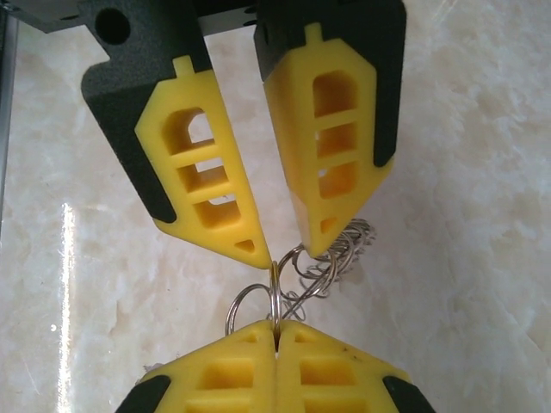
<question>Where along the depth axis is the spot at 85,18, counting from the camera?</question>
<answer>6.1 cm</answer>
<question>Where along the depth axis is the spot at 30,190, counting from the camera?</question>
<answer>27.5 cm</answer>
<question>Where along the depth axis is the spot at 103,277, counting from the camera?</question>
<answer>26.4 cm</answer>
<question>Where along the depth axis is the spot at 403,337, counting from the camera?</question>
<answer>29.2 cm</answer>
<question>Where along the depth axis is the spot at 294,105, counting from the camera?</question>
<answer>7.6 cm</answer>
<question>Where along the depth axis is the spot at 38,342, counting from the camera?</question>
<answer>24.2 cm</answer>
